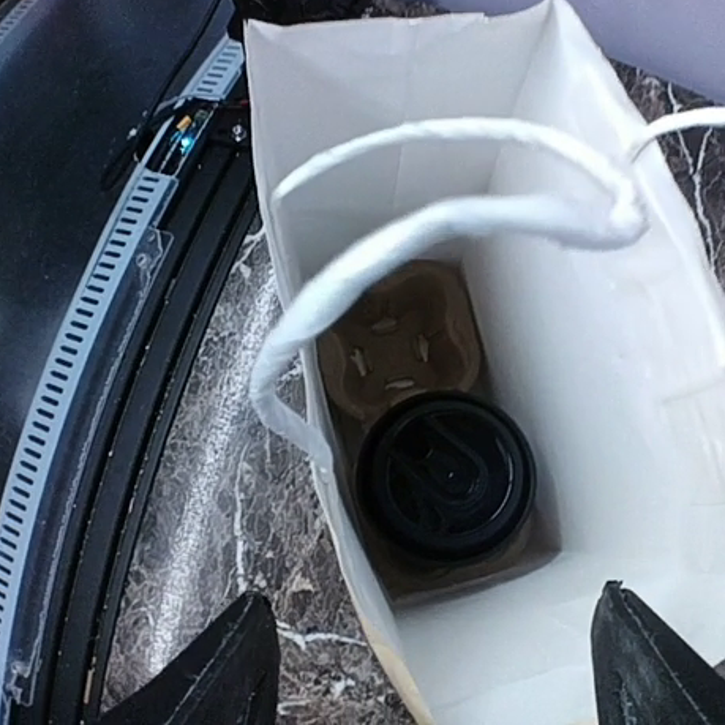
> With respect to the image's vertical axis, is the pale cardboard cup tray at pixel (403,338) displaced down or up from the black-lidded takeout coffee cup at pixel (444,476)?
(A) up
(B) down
A
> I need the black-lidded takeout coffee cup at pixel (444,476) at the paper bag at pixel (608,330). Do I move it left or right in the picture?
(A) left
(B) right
B
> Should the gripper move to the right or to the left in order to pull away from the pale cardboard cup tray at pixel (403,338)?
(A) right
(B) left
A
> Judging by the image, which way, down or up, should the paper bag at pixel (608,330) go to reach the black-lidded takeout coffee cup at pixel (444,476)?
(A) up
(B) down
B
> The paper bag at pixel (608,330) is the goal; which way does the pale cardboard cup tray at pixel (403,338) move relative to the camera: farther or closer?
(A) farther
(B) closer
B
